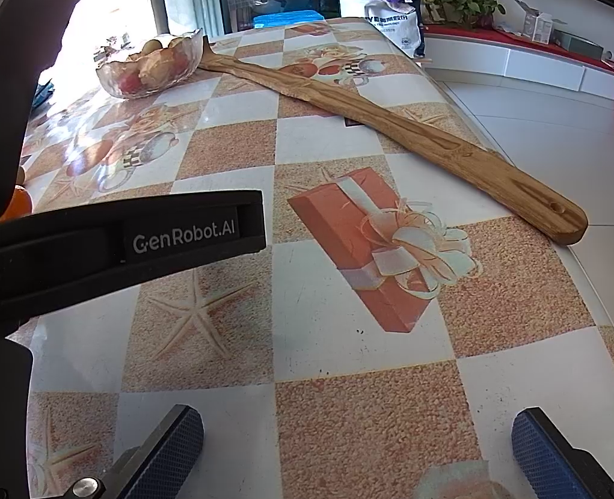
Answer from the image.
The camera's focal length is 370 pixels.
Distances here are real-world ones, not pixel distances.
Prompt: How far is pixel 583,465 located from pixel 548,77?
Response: Approx. 231.3 centimetres

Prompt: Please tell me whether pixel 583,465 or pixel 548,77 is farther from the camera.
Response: Pixel 548,77

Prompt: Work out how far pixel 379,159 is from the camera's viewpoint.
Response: Approx. 20.7 centimetres

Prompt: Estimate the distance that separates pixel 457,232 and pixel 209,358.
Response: Approx. 11.9 centimetres

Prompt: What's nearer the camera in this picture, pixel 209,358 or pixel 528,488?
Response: Pixel 528,488

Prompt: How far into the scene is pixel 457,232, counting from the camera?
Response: Approx. 15.9 centimetres

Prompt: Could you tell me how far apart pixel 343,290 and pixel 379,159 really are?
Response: Approx. 9.7 centimetres

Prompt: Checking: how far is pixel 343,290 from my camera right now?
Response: Approx. 14.4 centimetres

